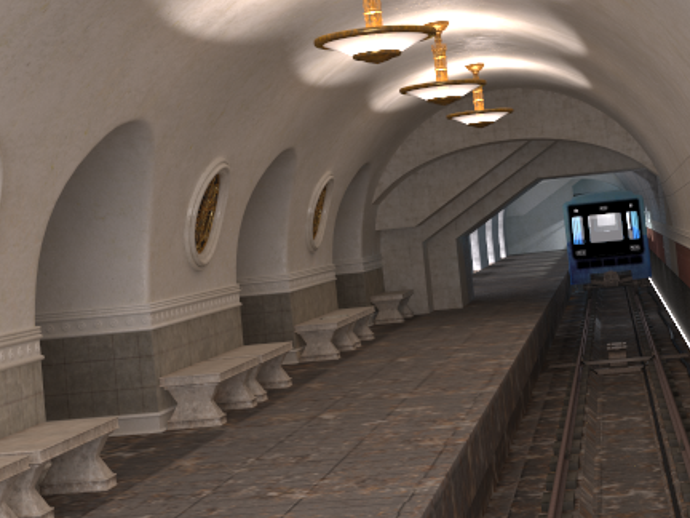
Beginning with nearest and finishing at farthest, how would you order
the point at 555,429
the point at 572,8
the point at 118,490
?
the point at 118,490, the point at 572,8, the point at 555,429

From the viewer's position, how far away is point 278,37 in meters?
13.7

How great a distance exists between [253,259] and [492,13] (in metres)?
5.89

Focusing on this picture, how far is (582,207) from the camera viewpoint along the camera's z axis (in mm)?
37912

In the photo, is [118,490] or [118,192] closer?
[118,490]

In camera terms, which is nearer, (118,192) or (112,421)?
(112,421)

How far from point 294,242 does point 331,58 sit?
179 inches

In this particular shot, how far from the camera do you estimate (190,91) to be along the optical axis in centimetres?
1301

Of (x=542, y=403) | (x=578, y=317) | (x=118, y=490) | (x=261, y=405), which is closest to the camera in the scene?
(x=118, y=490)

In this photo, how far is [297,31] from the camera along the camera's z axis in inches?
549

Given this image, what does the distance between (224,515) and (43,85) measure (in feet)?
10.6

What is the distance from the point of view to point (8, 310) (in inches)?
417

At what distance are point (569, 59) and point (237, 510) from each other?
10399 millimetres

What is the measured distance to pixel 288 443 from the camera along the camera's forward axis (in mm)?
12136

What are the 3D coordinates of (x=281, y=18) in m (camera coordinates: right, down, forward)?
(-0.59, -2.24, 13.11)

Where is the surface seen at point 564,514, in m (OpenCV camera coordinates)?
(1.95, 2.24, 12.73)

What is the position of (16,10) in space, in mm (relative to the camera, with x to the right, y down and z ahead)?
(-2050, -1551, 8813)

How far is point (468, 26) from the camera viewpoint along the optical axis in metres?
16.6

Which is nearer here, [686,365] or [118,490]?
[118,490]

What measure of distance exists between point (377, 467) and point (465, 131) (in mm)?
15794

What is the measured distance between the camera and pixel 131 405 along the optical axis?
13.8 metres

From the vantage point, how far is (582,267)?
37970 millimetres

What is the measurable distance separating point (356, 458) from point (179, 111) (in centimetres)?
392
